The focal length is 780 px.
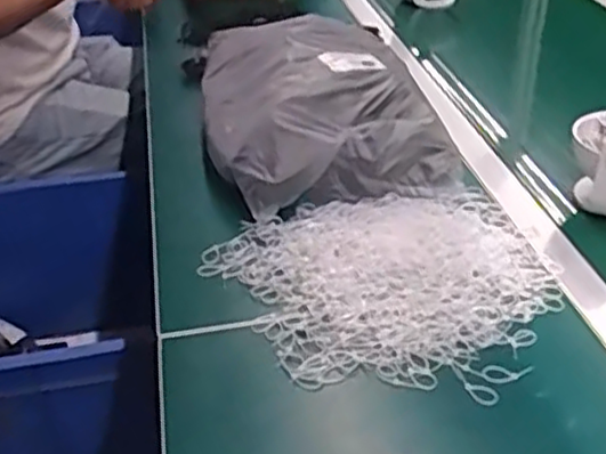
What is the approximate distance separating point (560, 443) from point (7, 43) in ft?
3.319

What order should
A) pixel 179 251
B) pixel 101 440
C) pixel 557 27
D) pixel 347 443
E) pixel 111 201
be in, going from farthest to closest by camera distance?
1. pixel 557 27
2. pixel 111 201
3. pixel 101 440
4. pixel 179 251
5. pixel 347 443

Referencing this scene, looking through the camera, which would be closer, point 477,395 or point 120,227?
point 477,395

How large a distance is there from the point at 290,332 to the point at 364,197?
220 millimetres

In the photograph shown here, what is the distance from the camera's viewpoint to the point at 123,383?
3.036 ft

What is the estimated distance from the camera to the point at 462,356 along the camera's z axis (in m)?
0.599

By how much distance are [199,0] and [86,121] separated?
0.929ft

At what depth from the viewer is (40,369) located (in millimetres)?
879

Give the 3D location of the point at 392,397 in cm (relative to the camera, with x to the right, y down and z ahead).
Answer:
(6.6, 12.6, 57.3)

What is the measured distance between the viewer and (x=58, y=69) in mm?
1385

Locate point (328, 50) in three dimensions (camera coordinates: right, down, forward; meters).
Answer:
(0.029, -0.207, 0.911)

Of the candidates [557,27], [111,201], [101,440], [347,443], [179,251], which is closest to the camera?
[347,443]

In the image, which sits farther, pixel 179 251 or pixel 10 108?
pixel 10 108

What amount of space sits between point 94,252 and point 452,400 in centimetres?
85.2

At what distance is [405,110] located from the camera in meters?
0.845

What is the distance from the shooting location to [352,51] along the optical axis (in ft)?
3.011

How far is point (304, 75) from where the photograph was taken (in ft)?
2.843

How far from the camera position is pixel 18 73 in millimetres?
1276

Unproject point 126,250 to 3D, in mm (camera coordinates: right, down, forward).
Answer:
(-292, 39, 1299)

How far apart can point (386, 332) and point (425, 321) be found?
1.34 inches

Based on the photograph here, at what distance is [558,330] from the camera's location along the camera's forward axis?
0.622 metres

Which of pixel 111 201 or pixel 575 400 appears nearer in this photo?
pixel 575 400

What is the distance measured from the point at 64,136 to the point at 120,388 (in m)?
0.571
